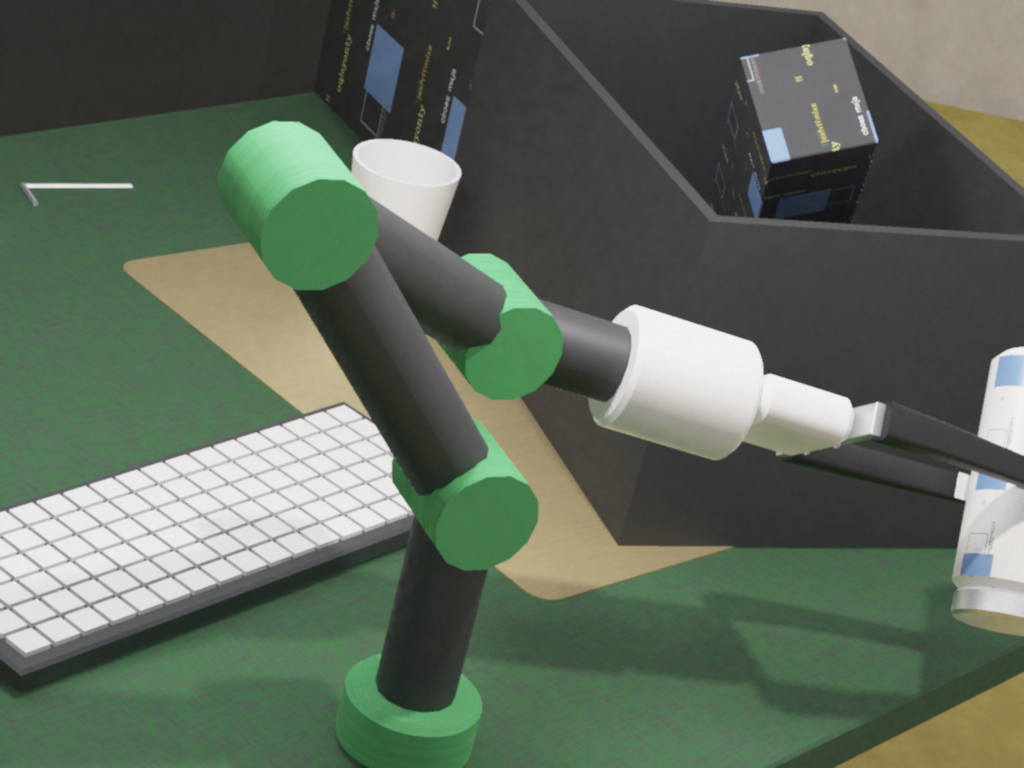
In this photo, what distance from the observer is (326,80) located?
2032 millimetres

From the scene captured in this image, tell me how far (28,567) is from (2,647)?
7.2 cm

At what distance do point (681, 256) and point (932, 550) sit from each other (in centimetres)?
29.3

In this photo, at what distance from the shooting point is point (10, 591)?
1284 mm

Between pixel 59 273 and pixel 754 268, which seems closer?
pixel 754 268

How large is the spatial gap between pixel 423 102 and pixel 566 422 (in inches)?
16.01

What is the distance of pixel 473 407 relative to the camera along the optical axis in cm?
161.7

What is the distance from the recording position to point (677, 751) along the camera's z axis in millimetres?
1323

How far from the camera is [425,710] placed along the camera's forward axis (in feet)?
4.070

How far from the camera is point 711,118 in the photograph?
5.948 feet

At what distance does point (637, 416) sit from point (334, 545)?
0.224 metres

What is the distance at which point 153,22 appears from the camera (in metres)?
2.063

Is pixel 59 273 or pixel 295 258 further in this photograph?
pixel 59 273

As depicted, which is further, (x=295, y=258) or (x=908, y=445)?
(x=908, y=445)

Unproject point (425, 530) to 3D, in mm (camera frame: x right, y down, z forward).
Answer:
(-42, 71, 1188)

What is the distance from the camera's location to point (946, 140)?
1.636m

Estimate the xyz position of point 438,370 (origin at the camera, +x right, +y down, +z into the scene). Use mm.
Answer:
(-34, -6, 1147)
